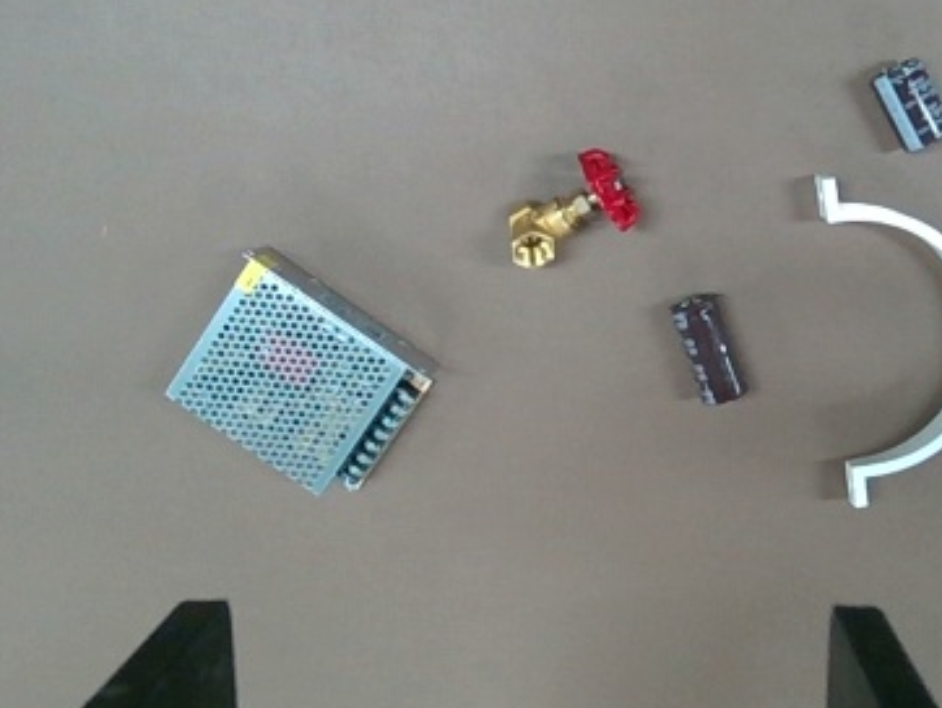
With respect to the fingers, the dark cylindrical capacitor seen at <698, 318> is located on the right.
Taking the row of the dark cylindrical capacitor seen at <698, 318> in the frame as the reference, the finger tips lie below it.
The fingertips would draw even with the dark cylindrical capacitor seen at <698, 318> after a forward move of 42.9 centimeters.
